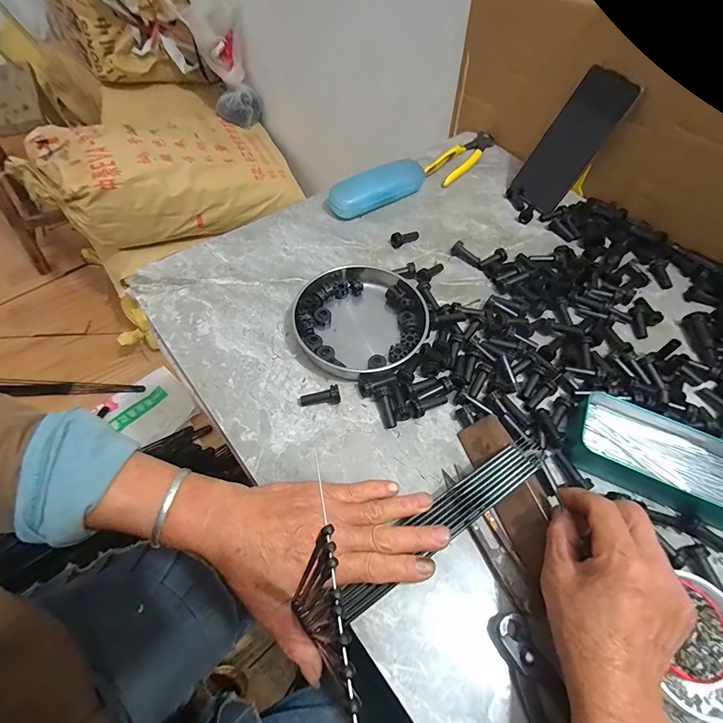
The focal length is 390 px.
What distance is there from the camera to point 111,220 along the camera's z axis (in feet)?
3.342

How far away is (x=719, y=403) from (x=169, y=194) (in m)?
1.193

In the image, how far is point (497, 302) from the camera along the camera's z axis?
0.449 metres

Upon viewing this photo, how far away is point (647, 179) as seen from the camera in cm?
56.0

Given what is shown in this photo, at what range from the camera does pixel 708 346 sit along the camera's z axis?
436 millimetres

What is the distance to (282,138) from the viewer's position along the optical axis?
1624mm

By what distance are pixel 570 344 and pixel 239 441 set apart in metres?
0.364

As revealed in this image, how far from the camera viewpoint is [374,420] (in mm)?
375

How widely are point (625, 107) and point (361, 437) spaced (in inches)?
20.95

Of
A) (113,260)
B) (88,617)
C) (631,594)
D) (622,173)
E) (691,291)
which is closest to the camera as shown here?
(631,594)

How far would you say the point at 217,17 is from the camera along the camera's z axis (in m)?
1.082

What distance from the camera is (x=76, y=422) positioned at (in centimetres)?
28.7

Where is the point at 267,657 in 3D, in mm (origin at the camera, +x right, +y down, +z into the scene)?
(-221, 694, 913)

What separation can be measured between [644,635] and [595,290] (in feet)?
1.224

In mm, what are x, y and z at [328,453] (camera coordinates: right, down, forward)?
(-30, 84, 356)

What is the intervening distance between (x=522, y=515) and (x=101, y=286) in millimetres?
1697

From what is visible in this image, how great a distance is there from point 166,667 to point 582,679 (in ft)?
1.435

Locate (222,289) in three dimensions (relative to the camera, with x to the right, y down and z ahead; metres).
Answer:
(-0.163, -0.084, 0.455)

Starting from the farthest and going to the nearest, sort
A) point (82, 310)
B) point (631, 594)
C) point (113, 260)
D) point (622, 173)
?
1. point (82, 310)
2. point (113, 260)
3. point (622, 173)
4. point (631, 594)

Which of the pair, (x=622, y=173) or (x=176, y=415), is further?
(x=176, y=415)

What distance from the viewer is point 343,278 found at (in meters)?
0.471

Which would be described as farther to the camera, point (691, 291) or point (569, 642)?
point (691, 291)

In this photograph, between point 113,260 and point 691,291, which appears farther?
point 113,260
